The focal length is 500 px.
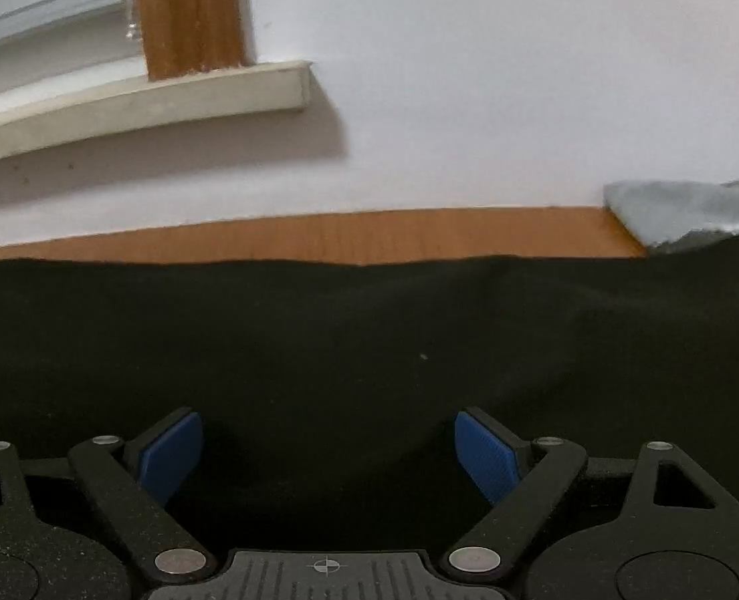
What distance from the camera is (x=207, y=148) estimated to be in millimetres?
323

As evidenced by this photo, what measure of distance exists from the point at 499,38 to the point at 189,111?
0.208 metres

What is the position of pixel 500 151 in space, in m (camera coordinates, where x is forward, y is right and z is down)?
(0.336, 0.094, -0.105)

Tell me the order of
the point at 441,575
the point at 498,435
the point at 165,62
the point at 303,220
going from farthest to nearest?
1. the point at 303,220
2. the point at 165,62
3. the point at 498,435
4. the point at 441,575

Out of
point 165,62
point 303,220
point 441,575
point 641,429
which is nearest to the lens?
point 441,575

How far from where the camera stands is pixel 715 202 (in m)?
0.309

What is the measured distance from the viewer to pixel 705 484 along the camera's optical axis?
0.070 metres

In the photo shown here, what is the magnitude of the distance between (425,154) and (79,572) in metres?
0.326

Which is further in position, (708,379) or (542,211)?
(542,211)

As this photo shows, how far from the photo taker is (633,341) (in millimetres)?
178

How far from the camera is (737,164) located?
0.340 meters

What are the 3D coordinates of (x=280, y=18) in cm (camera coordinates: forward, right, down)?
(28.2, -5.4, -18.2)

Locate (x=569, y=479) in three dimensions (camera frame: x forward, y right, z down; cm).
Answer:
(7.5, 3.4, 3.0)

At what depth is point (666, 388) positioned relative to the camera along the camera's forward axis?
0.532 feet

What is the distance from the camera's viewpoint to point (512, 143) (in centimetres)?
33.3

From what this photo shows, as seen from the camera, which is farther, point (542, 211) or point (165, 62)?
point (542, 211)

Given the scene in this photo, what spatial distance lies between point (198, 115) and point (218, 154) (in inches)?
1.97

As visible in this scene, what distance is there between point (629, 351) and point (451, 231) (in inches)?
6.49

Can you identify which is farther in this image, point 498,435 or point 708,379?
point 708,379

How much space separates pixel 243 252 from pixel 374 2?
184 millimetres

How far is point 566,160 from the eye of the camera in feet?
1.113

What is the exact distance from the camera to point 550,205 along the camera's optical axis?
13.98 inches

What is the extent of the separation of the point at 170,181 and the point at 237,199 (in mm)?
51
